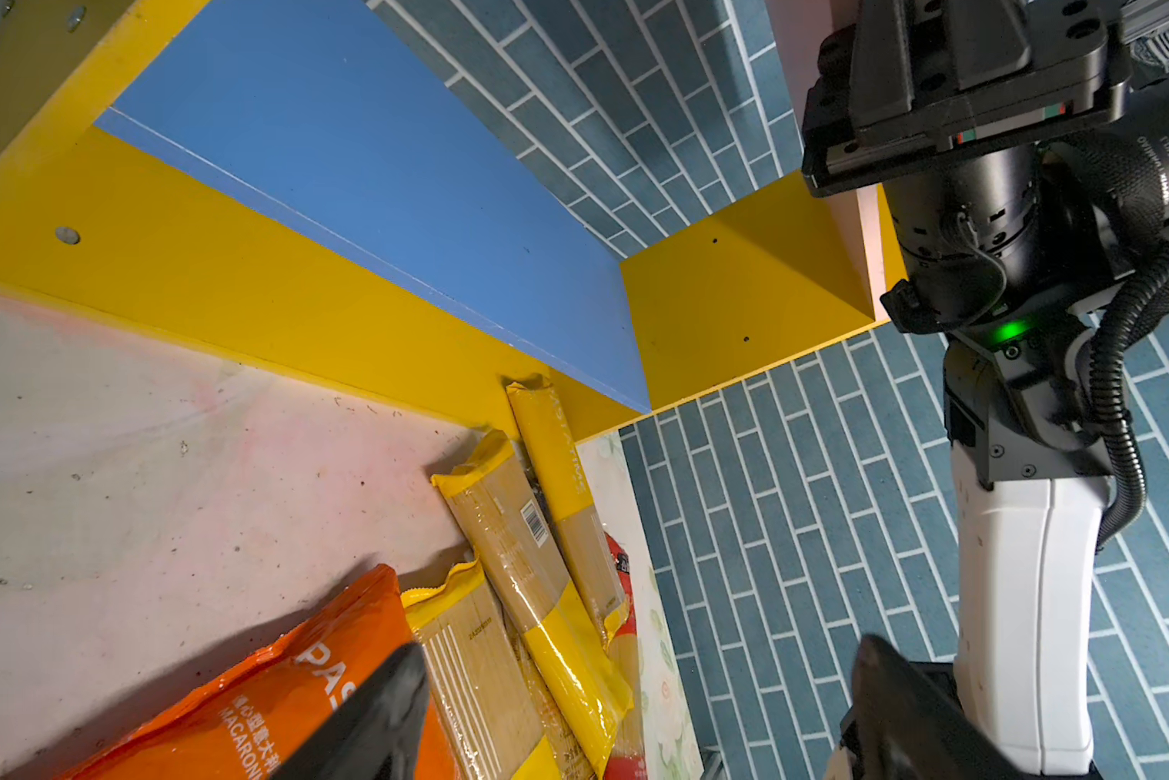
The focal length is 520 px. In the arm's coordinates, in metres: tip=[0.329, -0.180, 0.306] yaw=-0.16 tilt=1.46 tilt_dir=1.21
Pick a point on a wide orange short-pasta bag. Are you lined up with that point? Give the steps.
Wide orange short-pasta bag: pixel (233, 730)
Spot straight below the gripper: left of the image
Error right in the image ≈ 0.074 m
Error up in the image ≈ 0.048 m
Image right, in the arm's axes = (cos(yaw), sin(yaw)) = (cos(-0.16), sin(-0.16)) = (0.987, -0.159)
Image up, in the arm's axes = (-sin(yaw), cos(yaw)) = (0.159, 0.987)
Move = error right * image right + error up * image up = 0.074 * (0.987, -0.159) + 0.048 * (0.159, 0.987) = (0.081, 0.036) m
Target = tip + move = (0.329, -0.180) + (0.081, 0.036) = (0.410, -0.144) m
Distance to move = sqrt(0.081^2 + 0.036^2) = 0.089 m
Lined up (within 0.02 m)? 0.089 >= 0.02, so no
